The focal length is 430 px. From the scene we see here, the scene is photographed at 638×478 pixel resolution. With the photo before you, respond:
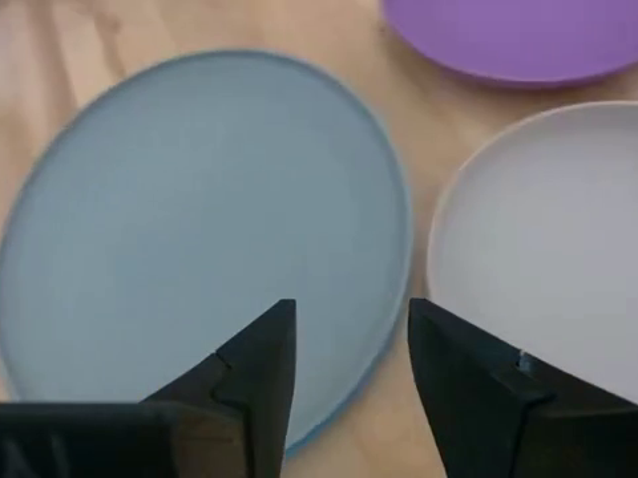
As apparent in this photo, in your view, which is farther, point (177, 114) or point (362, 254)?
point (177, 114)

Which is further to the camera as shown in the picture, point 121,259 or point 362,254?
point 121,259

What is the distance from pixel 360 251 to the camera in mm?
245

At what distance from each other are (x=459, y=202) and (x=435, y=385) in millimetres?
179

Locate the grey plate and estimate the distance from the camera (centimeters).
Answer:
[201, 227], 27.4 centimeters

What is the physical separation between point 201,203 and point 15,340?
146 millimetres

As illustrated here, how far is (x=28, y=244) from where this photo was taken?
0.940 feet

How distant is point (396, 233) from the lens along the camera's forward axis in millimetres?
241

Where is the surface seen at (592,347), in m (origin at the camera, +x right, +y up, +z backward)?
(0.134, -0.053, -0.213)

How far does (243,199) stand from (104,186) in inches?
4.08

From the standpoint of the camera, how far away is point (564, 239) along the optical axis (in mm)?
233

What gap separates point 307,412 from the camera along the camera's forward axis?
22.0 cm

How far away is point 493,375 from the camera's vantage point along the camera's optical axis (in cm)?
6.7

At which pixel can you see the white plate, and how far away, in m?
(585, 239), 0.231 m

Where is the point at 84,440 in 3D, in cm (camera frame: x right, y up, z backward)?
(-2.0, -1.7, -3.5)

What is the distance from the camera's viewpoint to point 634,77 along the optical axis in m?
0.257

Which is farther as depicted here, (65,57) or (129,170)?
(65,57)

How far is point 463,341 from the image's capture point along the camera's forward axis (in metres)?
0.080

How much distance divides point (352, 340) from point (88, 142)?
0.761 feet
